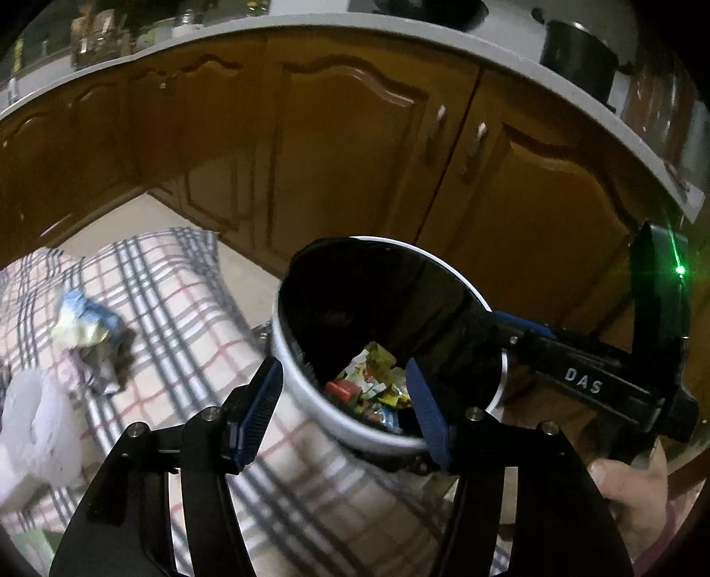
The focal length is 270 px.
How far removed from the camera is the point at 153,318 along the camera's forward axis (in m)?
0.190

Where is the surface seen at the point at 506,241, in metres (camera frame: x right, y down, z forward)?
(0.299, -0.092, 0.429)

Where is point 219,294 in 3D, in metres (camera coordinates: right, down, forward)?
(-0.112, 0.003, 0.235)

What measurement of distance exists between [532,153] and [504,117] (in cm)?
7.1

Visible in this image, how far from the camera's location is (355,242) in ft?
0.847

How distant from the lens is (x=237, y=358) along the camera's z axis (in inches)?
6.91

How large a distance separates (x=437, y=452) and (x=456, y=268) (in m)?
0.503

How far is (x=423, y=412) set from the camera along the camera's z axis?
0.090m

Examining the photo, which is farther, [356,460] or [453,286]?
[453,286]

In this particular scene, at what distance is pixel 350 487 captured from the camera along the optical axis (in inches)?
5.14

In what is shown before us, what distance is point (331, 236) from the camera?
64.7 cm

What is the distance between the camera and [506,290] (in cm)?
48.3

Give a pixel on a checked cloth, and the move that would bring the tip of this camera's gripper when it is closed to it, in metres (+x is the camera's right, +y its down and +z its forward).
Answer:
(178, 311), offset (-0.135, -0.019, 0.067)

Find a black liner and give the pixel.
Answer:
(333, 310)

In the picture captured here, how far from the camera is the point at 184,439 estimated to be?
0.060 metres

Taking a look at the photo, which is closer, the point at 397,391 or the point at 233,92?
the point at 397,391

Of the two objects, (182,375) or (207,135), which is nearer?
(182,375)

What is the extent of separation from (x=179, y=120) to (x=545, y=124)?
3.292 feet

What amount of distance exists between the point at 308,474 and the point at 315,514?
0.028 meters
